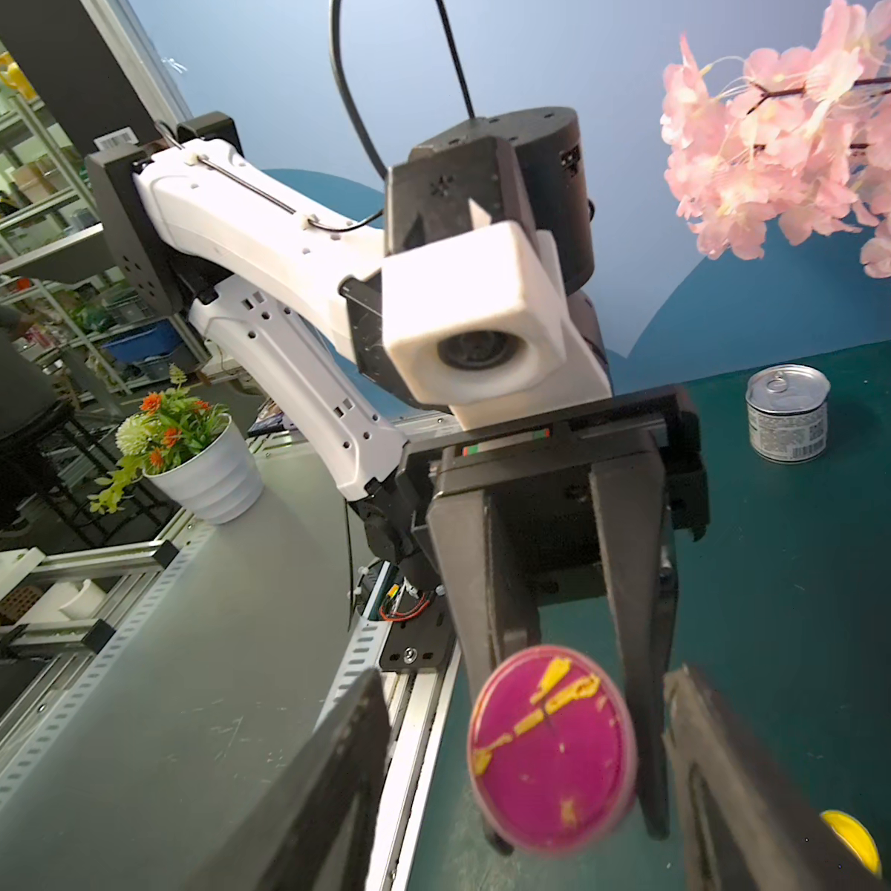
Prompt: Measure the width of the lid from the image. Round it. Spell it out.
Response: Three centimetres.

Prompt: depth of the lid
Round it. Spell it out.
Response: Ten centimetres.

